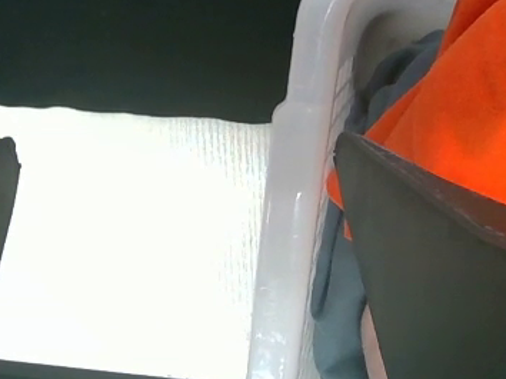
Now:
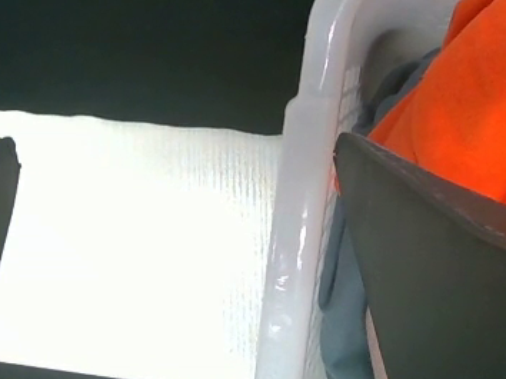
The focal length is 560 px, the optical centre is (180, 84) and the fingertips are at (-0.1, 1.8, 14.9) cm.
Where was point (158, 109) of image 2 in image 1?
[140, 99]
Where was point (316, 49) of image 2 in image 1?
[306, 50]
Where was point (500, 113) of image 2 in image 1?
out of view
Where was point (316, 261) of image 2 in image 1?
[308, 267]
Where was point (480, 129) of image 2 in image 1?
[491, 141]
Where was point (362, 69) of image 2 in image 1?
[355, 57]
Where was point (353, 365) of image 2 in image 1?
[347, 370]
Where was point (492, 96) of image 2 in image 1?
[504, 107]
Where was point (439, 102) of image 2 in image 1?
[445, 107]
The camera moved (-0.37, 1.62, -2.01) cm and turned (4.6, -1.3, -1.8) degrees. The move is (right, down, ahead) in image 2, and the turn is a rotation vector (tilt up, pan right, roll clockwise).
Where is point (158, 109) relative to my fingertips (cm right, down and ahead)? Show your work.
Same point in image 1: (140, 99)
Lens distortion: small
Without the rotation = (140, 99) rotated by (-4.6, 1.3, 1.8) degrees = (151, 143)
Disparity in y = 143 - 109 = 34 px
Pixels from centre = 143 - 84 = 59 px
Depth = (focal length × move down - pixels from centre × move ahead) / disparity = (560 × 1.62 - 59 × (-2.01)) / 34 = (907.2 - (-118.59)) / 34 = 1025.79 / 34 = 30.2 cm
Right of the camera = (x - centre x) × depth / focal length = (158 - 180) × 30.2 / 560 = -1.2 cm
Down from the camera = (y - centre y) × depth / focal length = (109 - 84) × 30.2 / 560 = 1.3 cm
From the fingertips = (right, down, depth) - fingertips = (-1.2, 1.3, 30.2) - (-0.1, 1.8, 14.9) = (-1.1, -0.5, 15.3) cm
Between the fingers? no
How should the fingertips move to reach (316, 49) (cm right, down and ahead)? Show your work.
Same point in image 1: (306, 50)
Lens distortion: small
Without the rotation = (306, 50) rotated by (-4.6, 1.3, 1.8) degrees = (320, 99)
Disparity in y = 99 - 49 = 50 px
Pixels from centre = 99 - 84 = 15 px
Depth = (focal length × move down - pixels from centre × move ahead) / disparity = (560 × 1.62 - 15 × (-2.01)) / 50 = (907.2 - (-30.15)) / 50 = 937.35 / 50 = 18.7 cm
Right of the camera = (x - centre x) × depth / focal length = (316 - 180) × 18.7 / 560 = 4.5 cm
Down from the camera = (y - centre y) × depth / focal length = (49 - 84) × 18.7 / 560 = -1.2 cm
From the fingertips = (right, down, depth) - fingertips = (4.5, -1.2, 18.7) - (-0.1, 1.8, 14.9) = (4.6, -3.0, 3.8) cm
Between the fingers? no
